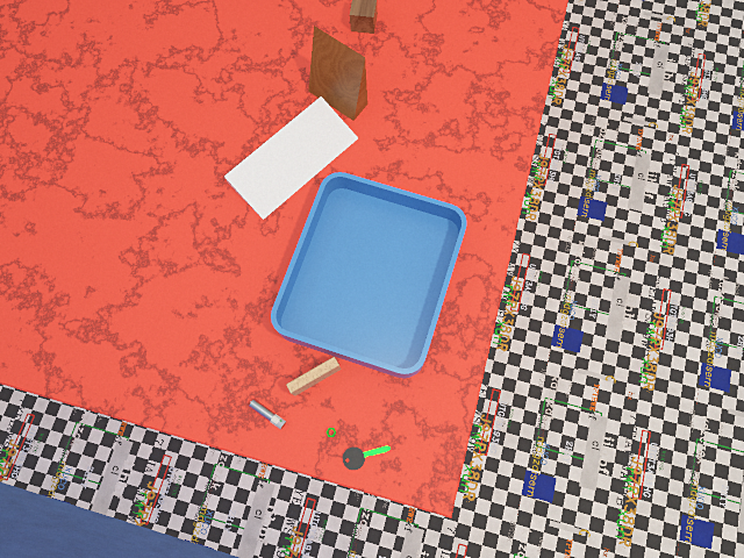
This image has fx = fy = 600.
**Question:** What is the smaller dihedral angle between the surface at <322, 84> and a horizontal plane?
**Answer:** 72 degrees

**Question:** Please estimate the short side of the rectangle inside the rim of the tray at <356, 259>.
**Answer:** 164 mm

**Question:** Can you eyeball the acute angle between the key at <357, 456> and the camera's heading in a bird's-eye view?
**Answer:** 71 degrees

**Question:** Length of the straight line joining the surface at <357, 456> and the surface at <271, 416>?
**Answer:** 102 mm

